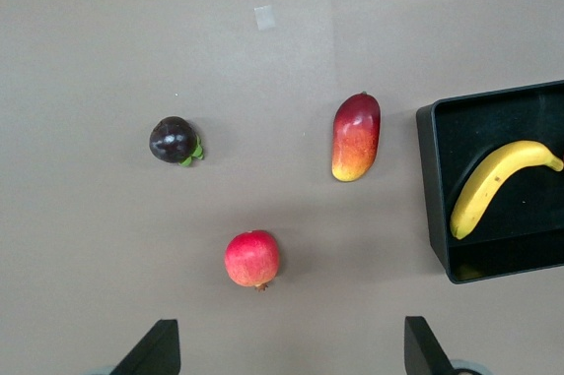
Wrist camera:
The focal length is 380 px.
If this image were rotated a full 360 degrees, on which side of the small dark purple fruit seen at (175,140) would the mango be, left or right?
right
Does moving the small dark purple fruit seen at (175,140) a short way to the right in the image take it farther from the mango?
no
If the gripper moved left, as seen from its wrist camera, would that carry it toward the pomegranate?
yes
